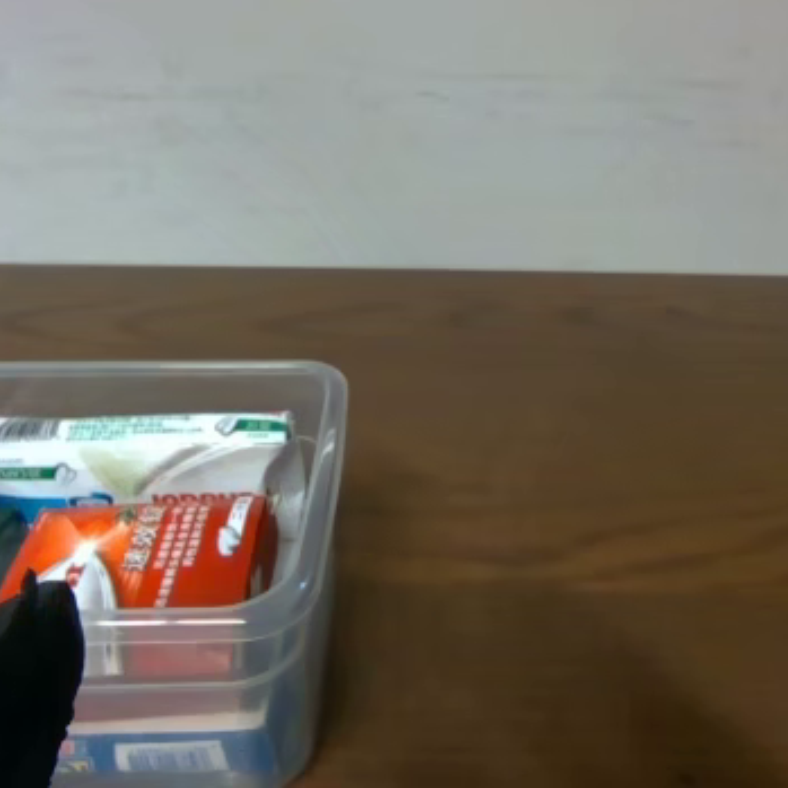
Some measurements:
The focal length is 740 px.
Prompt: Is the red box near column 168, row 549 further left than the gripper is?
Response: yes

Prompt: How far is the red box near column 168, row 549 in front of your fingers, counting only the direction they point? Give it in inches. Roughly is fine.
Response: I'd say 5 in.

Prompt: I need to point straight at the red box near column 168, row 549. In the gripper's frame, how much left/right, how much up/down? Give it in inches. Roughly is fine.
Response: Go 4 in to the left and 3 in down.

